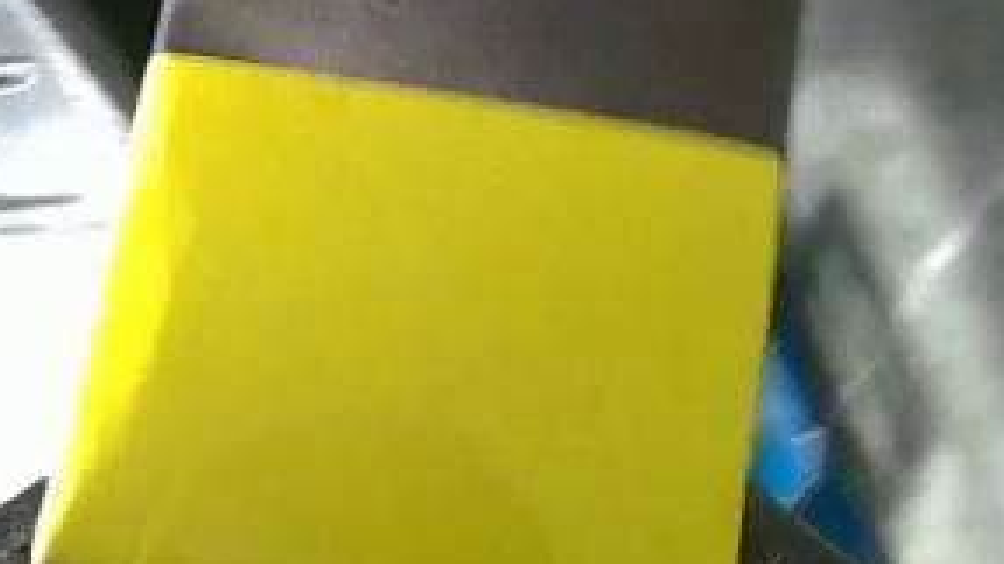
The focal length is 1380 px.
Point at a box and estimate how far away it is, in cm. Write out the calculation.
Position in the image: (414, 425)
Opposite edges: (164, 17), (788, 99)
Size in the image = sqrt((788 - 164)^2 + (99 - 17)^2) = 629 px
Physical size ≈ 5.4 cm
Distance = focal length * physical size / size in the image = 1380 * 5.4 / 629 = 11.8 cm
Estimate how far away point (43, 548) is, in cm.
10.5
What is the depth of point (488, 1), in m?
0.118
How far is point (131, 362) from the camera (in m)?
0.110
